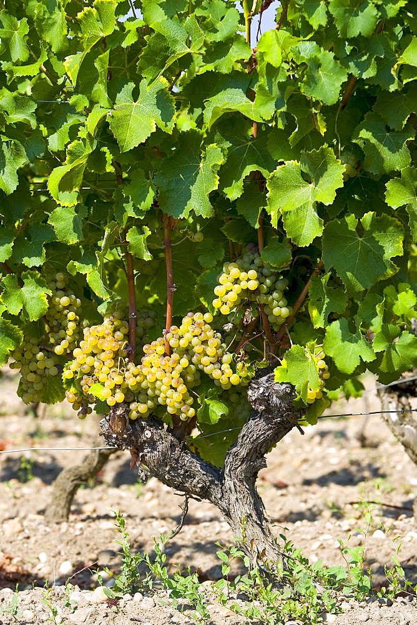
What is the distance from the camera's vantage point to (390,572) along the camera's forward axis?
8.91ft

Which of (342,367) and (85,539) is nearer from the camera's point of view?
(342,367)

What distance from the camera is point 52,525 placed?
4.71 meters

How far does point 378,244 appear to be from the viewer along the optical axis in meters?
2.29

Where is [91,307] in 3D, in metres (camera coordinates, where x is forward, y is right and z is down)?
(3.00, -0.57, -0.02)

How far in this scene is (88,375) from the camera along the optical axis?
2805 mm

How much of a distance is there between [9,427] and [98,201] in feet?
18.7

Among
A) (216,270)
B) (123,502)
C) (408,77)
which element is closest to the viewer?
(408,77)

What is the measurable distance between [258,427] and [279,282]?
2.17ft

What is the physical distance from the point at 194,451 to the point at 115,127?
1.63m

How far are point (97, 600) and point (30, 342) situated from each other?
1.24 meters

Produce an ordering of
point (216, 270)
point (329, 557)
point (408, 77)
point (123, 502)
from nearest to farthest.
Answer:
point (408, 77) < point (216, 270) < point (329, 557) < point (123, 502)

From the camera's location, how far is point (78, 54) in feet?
7.91

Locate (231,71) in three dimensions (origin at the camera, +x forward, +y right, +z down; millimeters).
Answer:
(2301, 85, -897)

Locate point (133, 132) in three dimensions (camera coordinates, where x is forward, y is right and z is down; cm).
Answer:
(231, -28, -68)

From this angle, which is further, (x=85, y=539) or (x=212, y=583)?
(x=85, y=539)

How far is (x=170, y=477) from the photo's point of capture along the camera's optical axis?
280cm

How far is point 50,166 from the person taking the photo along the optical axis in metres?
3.00

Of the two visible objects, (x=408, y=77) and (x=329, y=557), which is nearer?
(x=408, y=77)

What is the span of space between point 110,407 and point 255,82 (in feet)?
5.14

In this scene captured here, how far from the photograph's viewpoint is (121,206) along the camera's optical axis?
249 centimetres

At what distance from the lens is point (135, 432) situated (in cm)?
280

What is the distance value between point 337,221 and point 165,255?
2.61 ft
